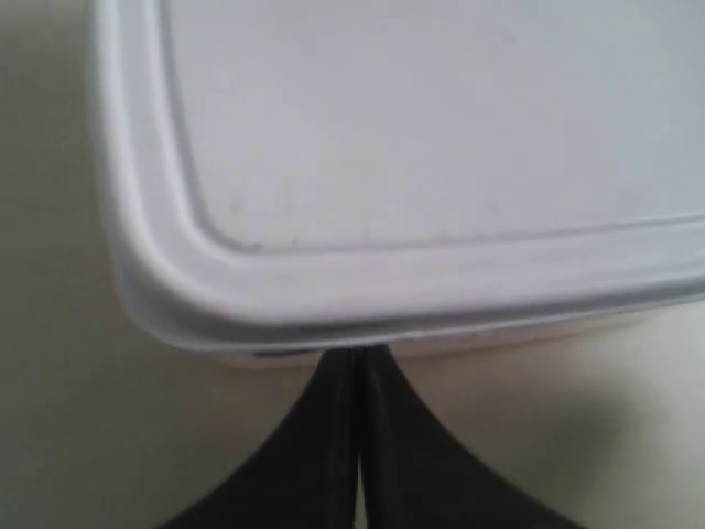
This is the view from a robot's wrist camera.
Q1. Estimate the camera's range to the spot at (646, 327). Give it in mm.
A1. 180

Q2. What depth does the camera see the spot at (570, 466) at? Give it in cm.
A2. 15.5

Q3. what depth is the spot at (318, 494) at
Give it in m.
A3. 0.065

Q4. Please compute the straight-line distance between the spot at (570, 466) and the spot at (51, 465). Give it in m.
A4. 0.136

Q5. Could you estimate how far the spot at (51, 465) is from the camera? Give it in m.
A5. 0.129

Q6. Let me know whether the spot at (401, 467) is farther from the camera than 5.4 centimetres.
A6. yes

